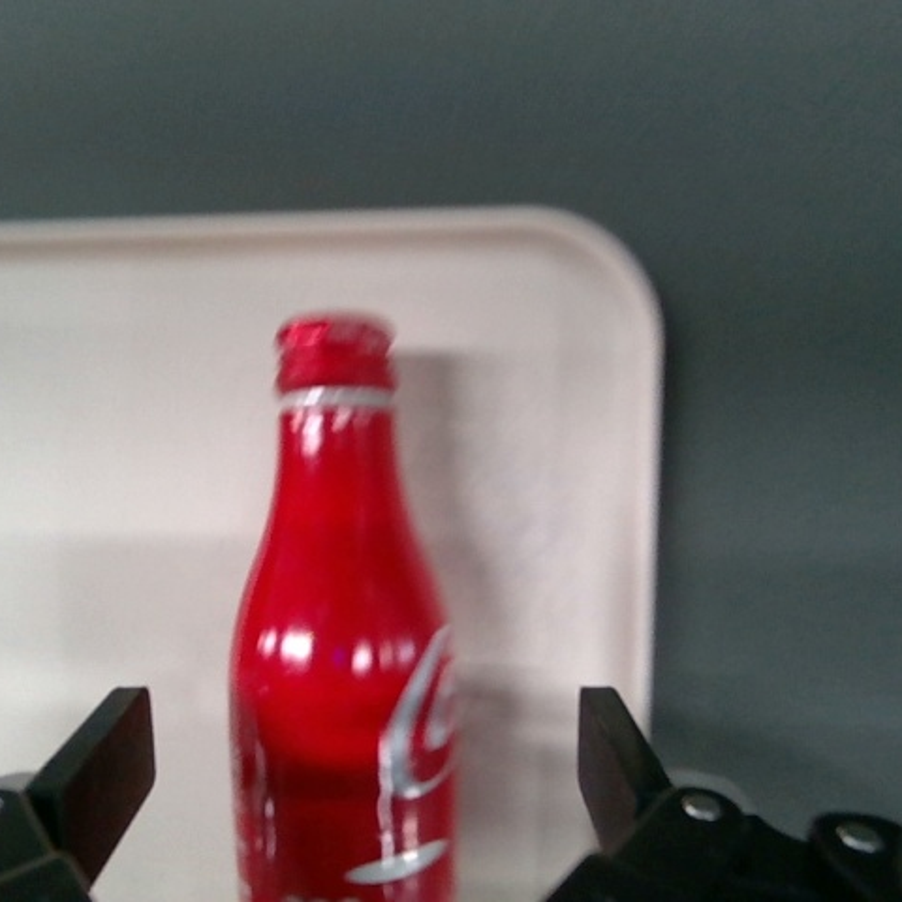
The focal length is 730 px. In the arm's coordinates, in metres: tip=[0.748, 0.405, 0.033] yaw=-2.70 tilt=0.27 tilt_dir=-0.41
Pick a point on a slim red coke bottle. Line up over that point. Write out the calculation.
Slim red coke bottle: at (341, 641)
Going straight down, the gripper lands at: (365, 691)
Gap right in the image ≈ -0.006 m
Gap up in the image ≈ 0.011 m
Image right, in the arm's axes = (cos(yaw), sin(yaw)) = (cos(-2.70), sin(-2.70)) = (-0.904, -0.427)
Image up, in the arm's axes = (-sin(yaw), cos(yaw)) = (0.427, -0.904)
Move = gap right × image right + gap up × image up = -0.006 × (-0.904, -0.427) + 0.011 × (0.427, -0.904) = (0.010, -0.007) m
Goal = tip + move = (0.748, 0.405) + (0.010, -0.007) = (0.758, 0.398) m
Distance to move = √(0.010² + (-0.007)²) = 0.012 m
Lined up before moving (within 0.02 m)? 0.012 < 0.02, so yes
